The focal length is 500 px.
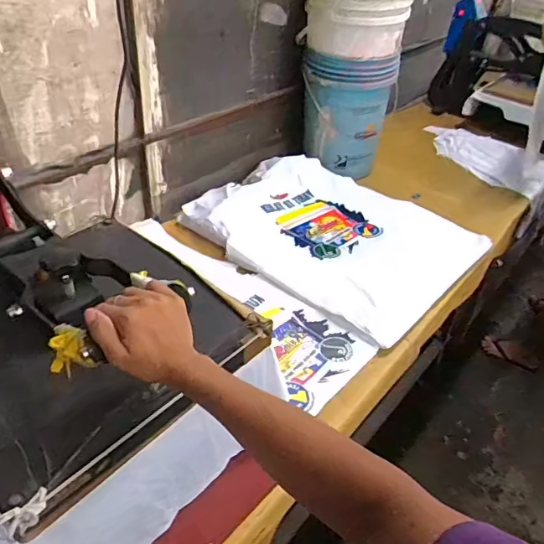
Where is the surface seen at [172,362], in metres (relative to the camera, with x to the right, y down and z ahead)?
(-0.100, 0.091, 0.496)

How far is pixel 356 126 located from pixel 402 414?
3.236 feet

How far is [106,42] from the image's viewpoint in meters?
1.100

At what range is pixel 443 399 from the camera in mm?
1695

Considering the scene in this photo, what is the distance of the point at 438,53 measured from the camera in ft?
8.275

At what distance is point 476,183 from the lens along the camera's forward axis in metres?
1.773

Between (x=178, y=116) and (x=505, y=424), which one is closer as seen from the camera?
(x=178, y=116)

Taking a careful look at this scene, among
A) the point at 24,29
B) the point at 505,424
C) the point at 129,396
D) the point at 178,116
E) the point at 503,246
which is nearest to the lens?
the point at 129,396

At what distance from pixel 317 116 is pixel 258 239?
1.772 feet

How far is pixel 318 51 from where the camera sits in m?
1.481

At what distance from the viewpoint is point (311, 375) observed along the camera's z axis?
98.2 centimetres

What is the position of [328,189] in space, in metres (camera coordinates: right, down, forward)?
(0.172, -0.254, 1.535)

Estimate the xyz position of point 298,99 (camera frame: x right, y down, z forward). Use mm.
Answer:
(89, -570, 1666)

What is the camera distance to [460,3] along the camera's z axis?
237.4cm

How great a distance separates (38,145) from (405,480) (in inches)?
39.42

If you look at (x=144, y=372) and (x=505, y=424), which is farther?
(x=505, y=424)

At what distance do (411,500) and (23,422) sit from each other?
419mm

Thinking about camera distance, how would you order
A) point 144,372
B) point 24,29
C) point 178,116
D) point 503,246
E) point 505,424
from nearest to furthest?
point 144,372
point 24,29
point 178,116
point 505,424
point 503,246

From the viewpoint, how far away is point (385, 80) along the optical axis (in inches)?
60.90

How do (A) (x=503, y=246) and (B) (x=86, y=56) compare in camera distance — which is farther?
(A) (x=503, y=246)

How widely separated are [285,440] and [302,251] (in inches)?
34.86

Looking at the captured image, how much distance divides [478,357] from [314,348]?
3.758 feet

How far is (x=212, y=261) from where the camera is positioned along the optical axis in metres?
1.251
